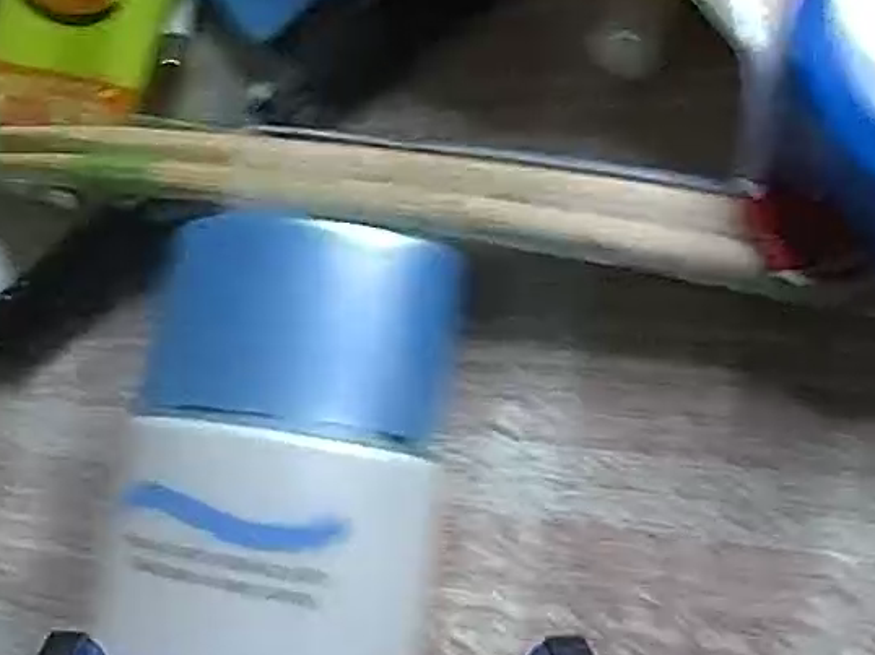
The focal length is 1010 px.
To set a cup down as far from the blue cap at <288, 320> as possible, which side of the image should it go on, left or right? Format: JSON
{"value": "right"}
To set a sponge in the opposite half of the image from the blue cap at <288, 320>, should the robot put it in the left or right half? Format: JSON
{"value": "right"}
